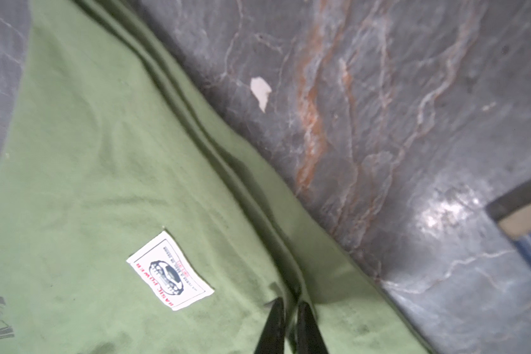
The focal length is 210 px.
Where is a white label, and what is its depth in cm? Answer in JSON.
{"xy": [159, 263], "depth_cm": 11.0}
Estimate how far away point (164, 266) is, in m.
0.110
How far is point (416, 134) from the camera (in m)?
0.068
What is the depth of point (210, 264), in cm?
10.4
